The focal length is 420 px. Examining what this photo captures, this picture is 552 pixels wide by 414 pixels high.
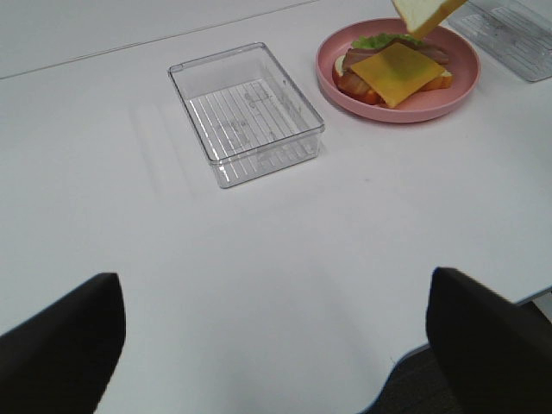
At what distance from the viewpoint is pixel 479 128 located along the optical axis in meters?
0.515

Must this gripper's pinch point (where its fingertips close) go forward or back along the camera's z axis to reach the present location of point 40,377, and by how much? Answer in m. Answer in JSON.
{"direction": "back", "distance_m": 0.041}

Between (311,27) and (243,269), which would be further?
(311,27)

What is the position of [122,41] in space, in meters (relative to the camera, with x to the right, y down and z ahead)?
(-0.242, -0.233, 0.681)

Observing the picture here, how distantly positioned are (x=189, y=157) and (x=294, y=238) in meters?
0.170

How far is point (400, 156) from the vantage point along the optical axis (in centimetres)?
49.2

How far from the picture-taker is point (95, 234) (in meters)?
0.441

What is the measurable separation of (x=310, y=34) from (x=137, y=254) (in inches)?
17.14

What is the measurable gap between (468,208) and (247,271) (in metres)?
0.235

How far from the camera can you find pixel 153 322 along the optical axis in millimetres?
376

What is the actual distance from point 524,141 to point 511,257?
169 mm

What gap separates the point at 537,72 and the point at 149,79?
532mm

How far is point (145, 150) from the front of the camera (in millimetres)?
518

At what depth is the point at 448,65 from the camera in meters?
0.582

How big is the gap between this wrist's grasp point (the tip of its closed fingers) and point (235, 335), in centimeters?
26.3

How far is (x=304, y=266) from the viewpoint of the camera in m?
0.405

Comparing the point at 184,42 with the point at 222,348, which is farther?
the point at 184,42

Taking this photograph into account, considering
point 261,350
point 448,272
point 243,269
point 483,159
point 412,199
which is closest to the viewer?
point 448,272

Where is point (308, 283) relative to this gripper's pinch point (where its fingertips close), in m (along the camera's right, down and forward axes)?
(0.031, 0.056, 0.272)

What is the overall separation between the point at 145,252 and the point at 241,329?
0.420ft

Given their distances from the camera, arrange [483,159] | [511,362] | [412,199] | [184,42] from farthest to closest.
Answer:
[184,42] → [483,159] → [412,199] → [511,362]

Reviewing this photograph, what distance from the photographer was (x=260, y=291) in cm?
39.0

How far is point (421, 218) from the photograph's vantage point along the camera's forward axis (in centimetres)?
43.4

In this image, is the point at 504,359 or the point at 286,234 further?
the point at 286,234

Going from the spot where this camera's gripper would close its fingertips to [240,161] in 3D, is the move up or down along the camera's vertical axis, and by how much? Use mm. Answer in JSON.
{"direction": "up", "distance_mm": 60}

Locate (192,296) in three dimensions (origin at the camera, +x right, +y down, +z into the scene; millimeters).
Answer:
(-75, 99, 390)

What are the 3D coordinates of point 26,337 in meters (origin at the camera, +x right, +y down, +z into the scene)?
(-0.048, 0.029, 0.083)
